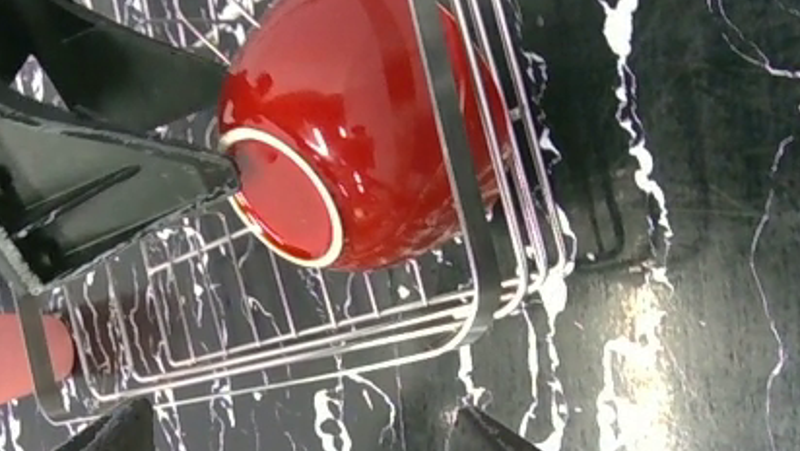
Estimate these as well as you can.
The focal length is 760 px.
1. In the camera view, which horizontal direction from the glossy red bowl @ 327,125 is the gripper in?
Left
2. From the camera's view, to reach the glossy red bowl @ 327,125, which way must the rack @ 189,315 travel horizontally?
Right
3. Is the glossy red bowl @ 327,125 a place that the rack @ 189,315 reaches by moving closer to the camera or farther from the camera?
Closer
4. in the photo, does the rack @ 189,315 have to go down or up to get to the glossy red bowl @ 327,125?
Up
